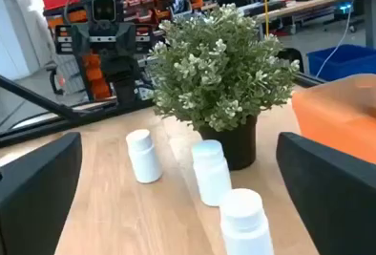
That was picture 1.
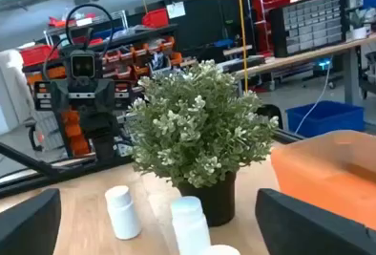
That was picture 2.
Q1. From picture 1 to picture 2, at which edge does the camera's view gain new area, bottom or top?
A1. top

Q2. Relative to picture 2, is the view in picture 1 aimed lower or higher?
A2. lower

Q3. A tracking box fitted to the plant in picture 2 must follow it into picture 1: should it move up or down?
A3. up

